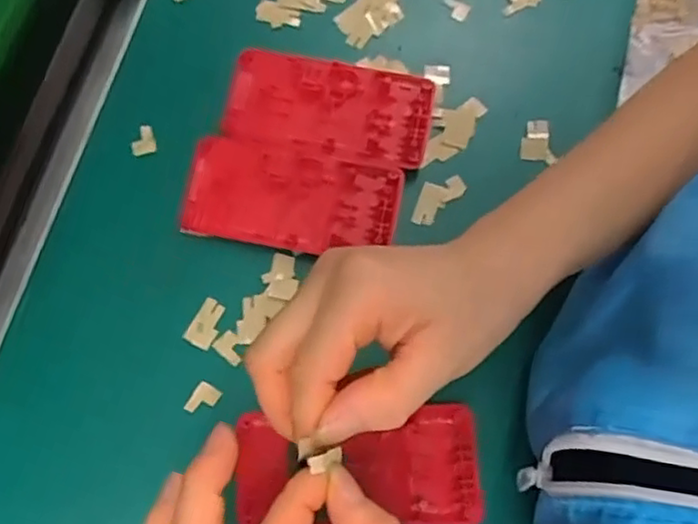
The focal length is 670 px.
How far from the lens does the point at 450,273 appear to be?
9.98 inches

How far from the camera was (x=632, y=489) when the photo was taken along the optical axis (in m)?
0.231

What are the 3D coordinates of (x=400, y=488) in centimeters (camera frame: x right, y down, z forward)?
(2.7, 11.8, 33.6)

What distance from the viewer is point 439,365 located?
236 mm

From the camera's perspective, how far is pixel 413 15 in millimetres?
453

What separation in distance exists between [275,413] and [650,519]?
133 millimetres

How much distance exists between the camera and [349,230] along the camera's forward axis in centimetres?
39.1

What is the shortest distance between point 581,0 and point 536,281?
279mm

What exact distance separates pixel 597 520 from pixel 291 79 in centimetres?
29.9

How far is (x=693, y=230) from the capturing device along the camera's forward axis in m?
0.277

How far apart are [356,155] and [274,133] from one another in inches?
2.03

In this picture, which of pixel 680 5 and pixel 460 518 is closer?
pixel 460 518

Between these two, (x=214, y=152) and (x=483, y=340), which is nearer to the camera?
(x=483, y=340)

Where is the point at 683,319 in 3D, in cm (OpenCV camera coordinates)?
(12.5, 2.3, 26.0)

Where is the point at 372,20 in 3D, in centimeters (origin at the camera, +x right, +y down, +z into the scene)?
(1.3, -15.1, 44.5)

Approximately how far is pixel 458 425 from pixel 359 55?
24.1 cm

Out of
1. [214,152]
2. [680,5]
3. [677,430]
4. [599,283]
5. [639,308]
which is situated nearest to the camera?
[677,430]

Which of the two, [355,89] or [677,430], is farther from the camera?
[355,89]

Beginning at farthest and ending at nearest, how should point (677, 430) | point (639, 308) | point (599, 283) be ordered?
point (599, 283)
point (639, 308)
point (677, 430)

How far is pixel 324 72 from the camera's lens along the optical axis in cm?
42.1

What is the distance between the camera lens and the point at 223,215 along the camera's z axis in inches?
14.93

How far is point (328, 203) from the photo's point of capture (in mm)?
393
